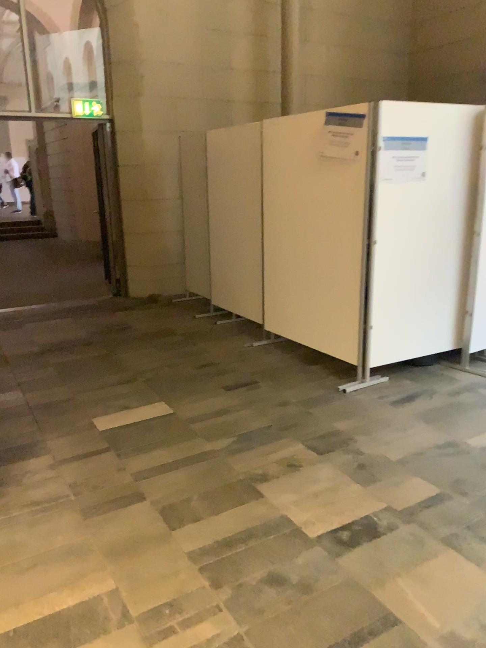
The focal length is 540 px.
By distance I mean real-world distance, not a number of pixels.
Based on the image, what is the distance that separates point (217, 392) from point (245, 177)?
2.14 meters

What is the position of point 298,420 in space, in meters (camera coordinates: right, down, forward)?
(0.36, 0.65, 3.38)

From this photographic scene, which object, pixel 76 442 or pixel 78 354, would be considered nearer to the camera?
pixel 76 442

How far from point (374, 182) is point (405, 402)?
1472mm

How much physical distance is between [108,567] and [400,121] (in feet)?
10.2

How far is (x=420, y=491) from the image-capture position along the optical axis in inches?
103

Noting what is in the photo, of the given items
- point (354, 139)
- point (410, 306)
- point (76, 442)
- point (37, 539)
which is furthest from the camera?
point (410, 306)

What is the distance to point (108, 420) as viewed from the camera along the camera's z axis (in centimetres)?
341

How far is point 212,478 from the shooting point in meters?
2.76

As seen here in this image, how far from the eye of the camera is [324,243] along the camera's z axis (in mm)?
4016

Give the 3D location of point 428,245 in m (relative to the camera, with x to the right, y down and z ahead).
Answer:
(1.34, -0.52, 3.89)

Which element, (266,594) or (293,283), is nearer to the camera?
(266,594)

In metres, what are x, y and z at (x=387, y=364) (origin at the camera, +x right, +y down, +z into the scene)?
(1.10, 0.36, 4.08)

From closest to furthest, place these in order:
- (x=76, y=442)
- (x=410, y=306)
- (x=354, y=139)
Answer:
(x=76, y=442), (x=354, y=139), (x=410, y=306)

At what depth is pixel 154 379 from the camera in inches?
160

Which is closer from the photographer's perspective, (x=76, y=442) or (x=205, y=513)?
(x=205, y=513)

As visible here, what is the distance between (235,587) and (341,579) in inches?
16.0

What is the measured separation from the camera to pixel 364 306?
376cm

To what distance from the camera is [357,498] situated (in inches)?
101

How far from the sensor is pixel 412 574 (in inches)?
81.4

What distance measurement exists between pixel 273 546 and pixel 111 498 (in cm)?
84

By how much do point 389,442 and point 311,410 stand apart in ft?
1.97

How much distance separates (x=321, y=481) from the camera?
2715 mm
